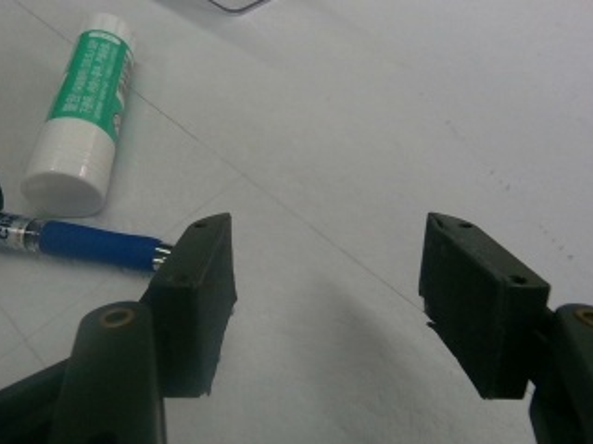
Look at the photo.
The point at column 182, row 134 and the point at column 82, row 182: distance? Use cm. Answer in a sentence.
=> The estimated distance from the point at column 82, row 182 to the point at column 182, row 134 is 5.3 cm.
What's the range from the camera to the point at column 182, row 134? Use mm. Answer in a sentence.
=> Along the camera's viewing axis, the point at column 182, row 134 is 175 mm out.
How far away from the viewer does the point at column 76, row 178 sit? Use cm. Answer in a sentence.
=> Along the camera's viewing axis, the point at column 76, row 178 is 13.2 cm out.
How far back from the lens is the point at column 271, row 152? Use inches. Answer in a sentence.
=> From the viewpoint of this photo, the point at column 271, row 152 is 6.7 in away.
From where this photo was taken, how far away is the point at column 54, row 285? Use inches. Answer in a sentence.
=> The point at column 54, row 285 lies at roughly 5.3 in from the camera.
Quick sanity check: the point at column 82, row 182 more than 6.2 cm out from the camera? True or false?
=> true
